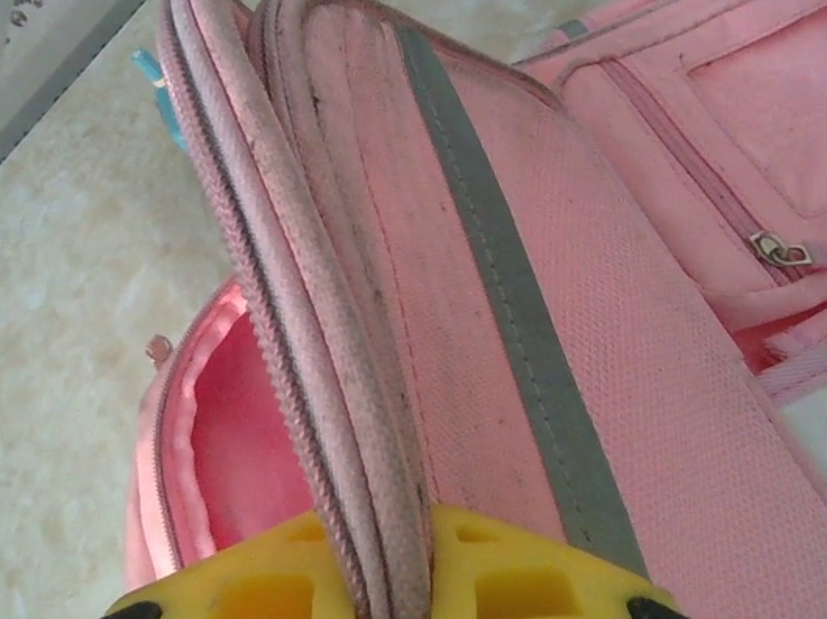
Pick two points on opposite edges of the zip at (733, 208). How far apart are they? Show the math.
Physical size ~ 12.0 cm
Edges: (618, 90), (801, 277)
Size in the image = sqrt((801 - 618)**2 + (277 - 90)**2) = 262 px
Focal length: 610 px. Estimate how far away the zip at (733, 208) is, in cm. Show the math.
Distance from the camera = focal length * physical size / size in the image = 610 * 12.0 / 262 = 27.9 cm
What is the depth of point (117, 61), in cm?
54.6
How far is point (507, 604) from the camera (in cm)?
7.1
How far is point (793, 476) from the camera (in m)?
0.210
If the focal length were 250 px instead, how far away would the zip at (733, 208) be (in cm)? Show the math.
Distance from the camera = focal length * physical size / size in the image = 250 * 12.0 / 262 = 11.5 cm
